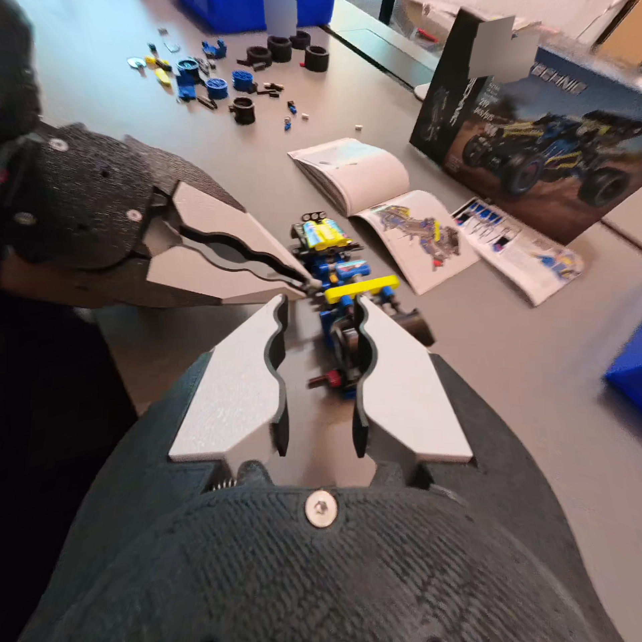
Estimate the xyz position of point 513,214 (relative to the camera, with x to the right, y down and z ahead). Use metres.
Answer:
(0.251, -0.140, 0.352)

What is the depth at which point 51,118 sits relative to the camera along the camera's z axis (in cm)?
33.7

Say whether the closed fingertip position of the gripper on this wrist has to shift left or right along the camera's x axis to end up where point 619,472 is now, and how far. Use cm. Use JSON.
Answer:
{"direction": "right", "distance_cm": 24.2}

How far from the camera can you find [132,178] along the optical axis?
0.146 m

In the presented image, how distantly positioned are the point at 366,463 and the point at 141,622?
184 millimetres

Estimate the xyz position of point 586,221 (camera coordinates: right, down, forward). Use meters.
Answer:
(0.298, -0.111, 0.302)

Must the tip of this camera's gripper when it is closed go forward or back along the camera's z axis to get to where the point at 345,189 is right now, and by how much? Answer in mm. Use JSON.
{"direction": "forward", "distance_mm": 158}

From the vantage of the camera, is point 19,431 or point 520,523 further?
point 19,431

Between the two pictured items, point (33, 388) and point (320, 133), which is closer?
point (33, 388)

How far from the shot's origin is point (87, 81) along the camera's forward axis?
38.4 centimetres

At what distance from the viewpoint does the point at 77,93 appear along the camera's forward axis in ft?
1.205

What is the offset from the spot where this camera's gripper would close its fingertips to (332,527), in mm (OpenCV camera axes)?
(2, 51, -105)

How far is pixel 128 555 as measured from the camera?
0.044 metres

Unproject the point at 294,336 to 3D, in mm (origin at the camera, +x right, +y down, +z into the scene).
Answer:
(-24, 14, 242)

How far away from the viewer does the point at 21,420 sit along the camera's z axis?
0.575ft

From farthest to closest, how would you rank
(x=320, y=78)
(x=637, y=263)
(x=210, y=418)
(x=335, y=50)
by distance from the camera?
(x=335, y=50)
(x=320, y=78)
(x=637, y=263)
(x=210, y=418)

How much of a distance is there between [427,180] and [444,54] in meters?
0.133

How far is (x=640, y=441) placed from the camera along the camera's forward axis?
0.763 ft

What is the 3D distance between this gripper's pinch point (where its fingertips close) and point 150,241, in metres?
0.110

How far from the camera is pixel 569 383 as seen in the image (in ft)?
0.825

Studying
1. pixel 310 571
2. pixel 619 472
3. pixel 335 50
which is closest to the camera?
pixel 310 571

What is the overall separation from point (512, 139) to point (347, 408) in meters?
0.356

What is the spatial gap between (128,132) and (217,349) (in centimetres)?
41.2

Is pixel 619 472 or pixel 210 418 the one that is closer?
pixel 210 418

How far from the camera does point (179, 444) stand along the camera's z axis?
0.211ft

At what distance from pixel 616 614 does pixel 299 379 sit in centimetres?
25.8

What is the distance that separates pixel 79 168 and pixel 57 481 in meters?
0.190
